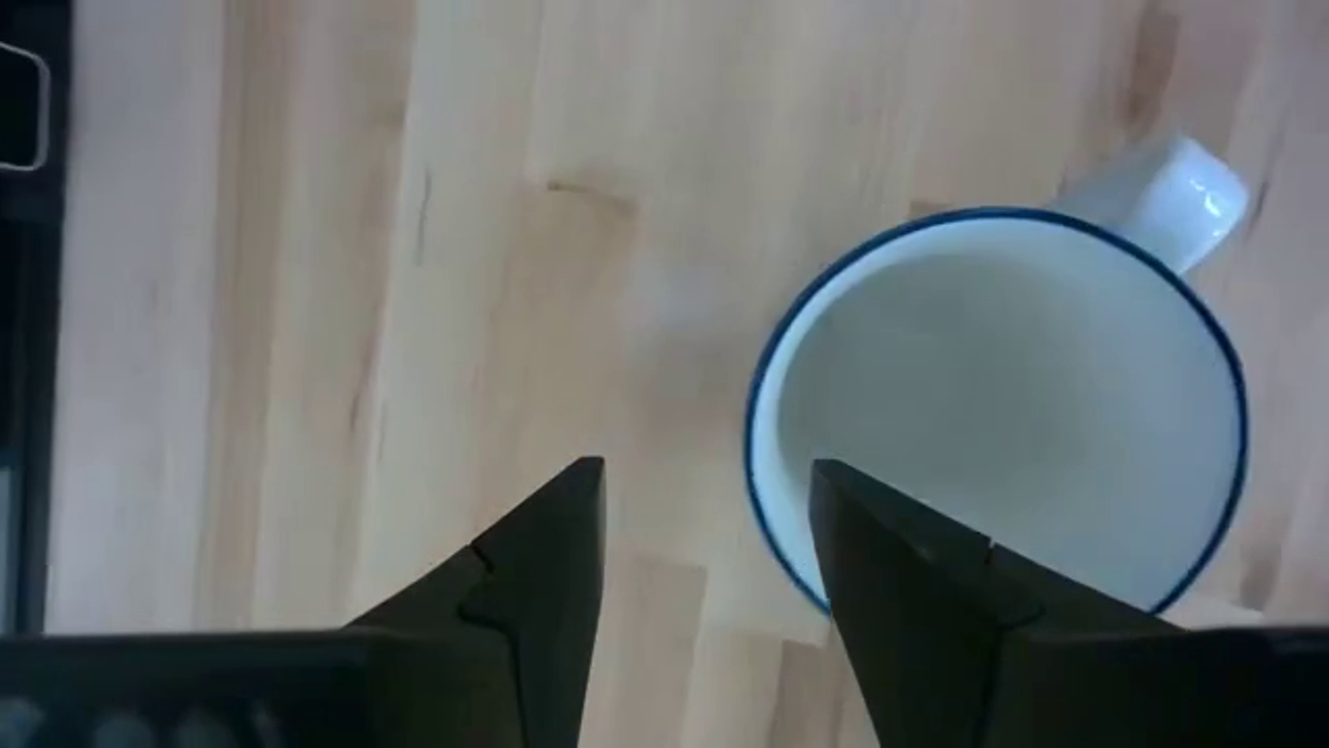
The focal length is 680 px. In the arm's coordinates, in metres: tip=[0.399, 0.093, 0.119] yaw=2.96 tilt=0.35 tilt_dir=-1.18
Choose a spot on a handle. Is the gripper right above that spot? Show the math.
Handle: at (1165, 196)
Where the gripper would land: (764, 404)
Gap right in the picture ~ 0.073 m
Gap up in the picture ~ 0.048 m
Picture right, in the arm's axes = (cos(yaw), sin(yaw)) = (cos(2.96), sin(2.96)) = (-0.984, 0.181)
Picture up, in the arm's axes = (-sin(yaw), cos(yaw)) = (-0.181, -0.984)
Move = gap right * picture right + gap up * picture up = 0.073 * (-0.984, 0.181) + 0.048 * (-0.181, -0.984) = (-0.081, -0.034) m
Goal = tip + move = (0.399, 0.093) + (-0.081, -0.034) = (0.318, 0.059) m
Length of the move = sqrt((-0.081)**2 + (-0.034)**2) = 0.088 m
Lined up (within 0.02 m)? 0.088 >= 0.02, so no
